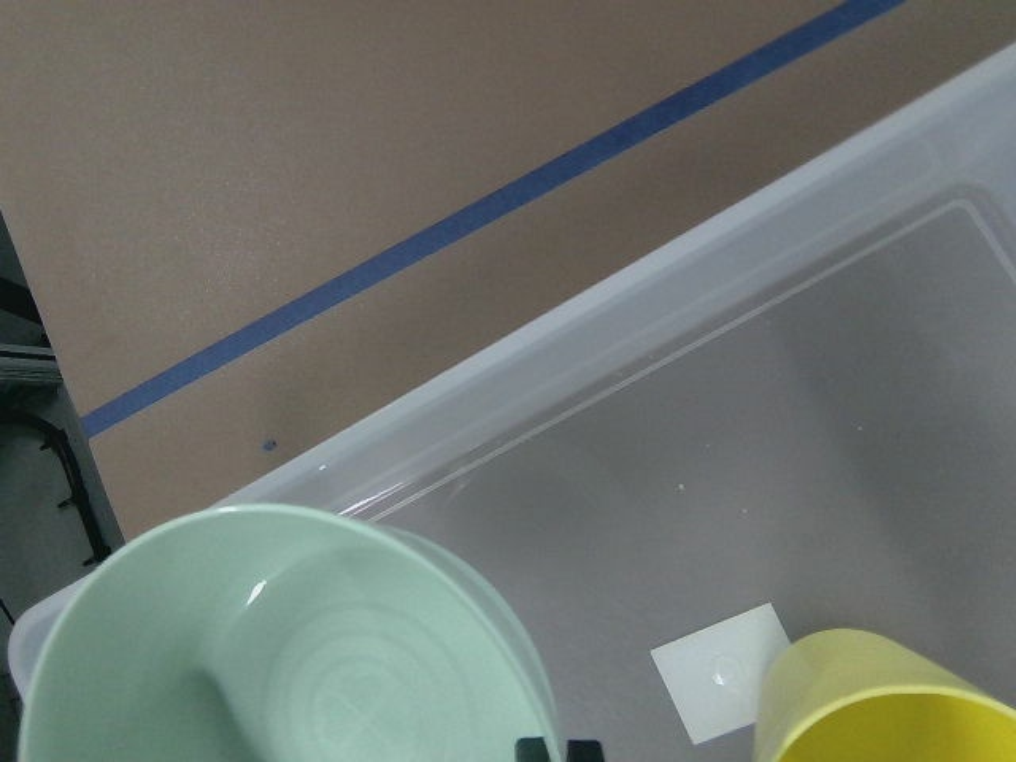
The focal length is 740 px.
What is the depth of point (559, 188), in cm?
27.7
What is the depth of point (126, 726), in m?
0.184
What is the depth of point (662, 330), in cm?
26.5
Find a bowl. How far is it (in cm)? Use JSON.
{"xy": [269, 661], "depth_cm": 20.6}
